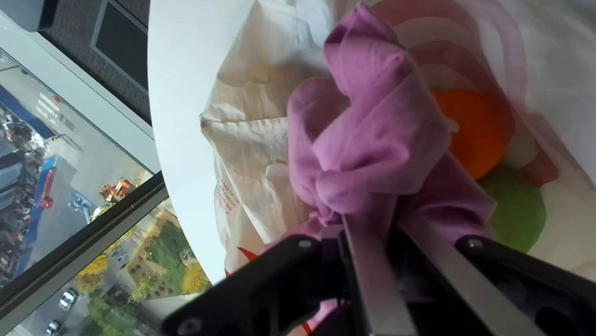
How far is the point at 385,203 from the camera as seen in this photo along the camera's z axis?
0.123 meters

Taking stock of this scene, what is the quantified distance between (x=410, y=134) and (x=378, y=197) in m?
0.024

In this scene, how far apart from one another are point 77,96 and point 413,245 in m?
1.738

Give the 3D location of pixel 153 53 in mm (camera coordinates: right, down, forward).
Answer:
(-156, -123, 382)

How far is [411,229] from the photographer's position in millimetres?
128

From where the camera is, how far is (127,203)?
122.6cm

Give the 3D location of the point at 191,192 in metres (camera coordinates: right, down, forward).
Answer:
(-0.140, 0.032, 0.463)

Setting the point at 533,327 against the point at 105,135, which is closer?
the point at 533,327

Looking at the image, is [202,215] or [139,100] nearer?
[202,215]

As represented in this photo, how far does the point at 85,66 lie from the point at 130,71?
0.759 ft

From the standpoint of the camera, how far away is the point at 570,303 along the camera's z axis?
0.095m

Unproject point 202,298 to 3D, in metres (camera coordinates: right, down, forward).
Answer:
(-0.024, 0.033, 0.090)

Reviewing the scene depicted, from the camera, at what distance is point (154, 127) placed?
1.411 ft

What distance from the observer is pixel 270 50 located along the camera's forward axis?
26.9 centimetres

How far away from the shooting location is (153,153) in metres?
1.528

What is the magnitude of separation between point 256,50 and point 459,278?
8.80 inches

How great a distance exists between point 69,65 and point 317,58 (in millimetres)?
1565

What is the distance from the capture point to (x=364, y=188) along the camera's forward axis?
0.119 m

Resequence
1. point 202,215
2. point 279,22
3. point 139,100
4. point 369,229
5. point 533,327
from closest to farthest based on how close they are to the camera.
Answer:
point 533,327, point 369,229, point 279,22, point 202,215, point 139,100

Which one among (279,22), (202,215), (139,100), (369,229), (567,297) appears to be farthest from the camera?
(139,100)

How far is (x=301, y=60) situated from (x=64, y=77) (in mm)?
1599

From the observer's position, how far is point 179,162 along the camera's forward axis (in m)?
0.445
